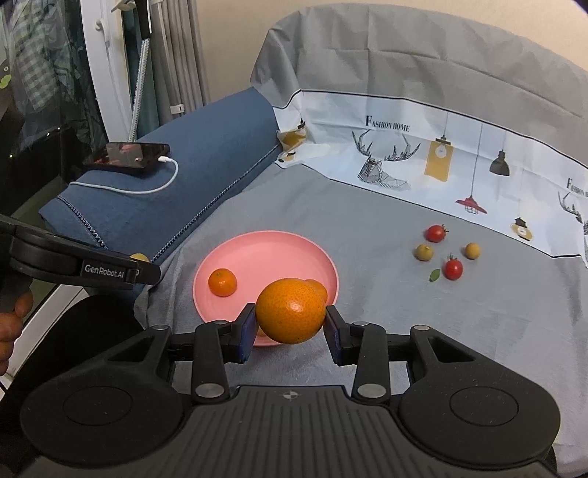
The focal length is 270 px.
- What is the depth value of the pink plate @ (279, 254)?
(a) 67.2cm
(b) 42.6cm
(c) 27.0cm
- b
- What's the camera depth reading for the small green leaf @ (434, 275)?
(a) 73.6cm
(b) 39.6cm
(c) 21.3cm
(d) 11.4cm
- b
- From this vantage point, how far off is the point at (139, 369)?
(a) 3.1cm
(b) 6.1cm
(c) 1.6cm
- b
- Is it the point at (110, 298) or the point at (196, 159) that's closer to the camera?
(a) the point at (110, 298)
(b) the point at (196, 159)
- a
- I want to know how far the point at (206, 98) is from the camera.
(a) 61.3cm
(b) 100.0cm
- b
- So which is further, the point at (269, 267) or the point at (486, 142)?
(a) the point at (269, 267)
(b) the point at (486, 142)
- b
